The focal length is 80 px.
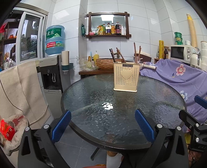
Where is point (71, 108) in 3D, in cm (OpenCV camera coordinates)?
(-13.0, 8.6, 30.2)

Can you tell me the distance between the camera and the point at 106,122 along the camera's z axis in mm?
231

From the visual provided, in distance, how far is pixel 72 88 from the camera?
0.480 meters

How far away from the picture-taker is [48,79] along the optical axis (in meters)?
0.848

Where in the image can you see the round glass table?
(90, 90)

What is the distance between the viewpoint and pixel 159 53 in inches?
43.42

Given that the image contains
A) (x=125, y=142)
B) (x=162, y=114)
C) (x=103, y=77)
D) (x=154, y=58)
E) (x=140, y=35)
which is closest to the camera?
(x=125, y=142)

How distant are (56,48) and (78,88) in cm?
66.6

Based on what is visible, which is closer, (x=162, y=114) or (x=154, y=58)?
(x=162, y=114)

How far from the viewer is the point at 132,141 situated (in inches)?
6.20

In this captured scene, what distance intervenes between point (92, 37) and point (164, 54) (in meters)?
1.256

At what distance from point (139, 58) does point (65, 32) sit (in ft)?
3.449

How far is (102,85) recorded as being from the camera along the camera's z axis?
0.528m

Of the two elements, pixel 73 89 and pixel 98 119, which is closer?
pixel 98 119

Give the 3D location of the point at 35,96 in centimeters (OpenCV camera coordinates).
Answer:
(-83.8, 12.5, 71.0)

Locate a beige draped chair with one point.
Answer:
(22, 87)

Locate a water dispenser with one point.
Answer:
(53,72)

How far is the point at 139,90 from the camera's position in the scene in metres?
0.438

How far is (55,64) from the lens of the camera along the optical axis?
73.3 centimetres

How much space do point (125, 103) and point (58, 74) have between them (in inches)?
31.06

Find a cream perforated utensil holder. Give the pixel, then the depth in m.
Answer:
[126, 76], 0.396 m
